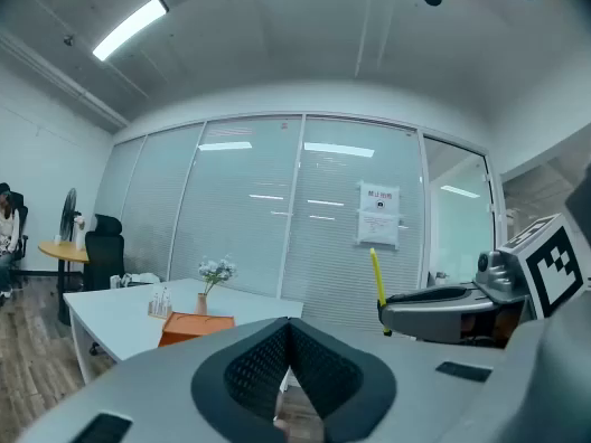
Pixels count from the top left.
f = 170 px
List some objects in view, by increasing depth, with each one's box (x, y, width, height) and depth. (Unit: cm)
orange box: [159, 312, 76, 35], 45.7 cm
flower vase: [194, 293, 13, 22], 65.2 cm
white paper sign: [357, 182, 43, 65], 125.4 cm

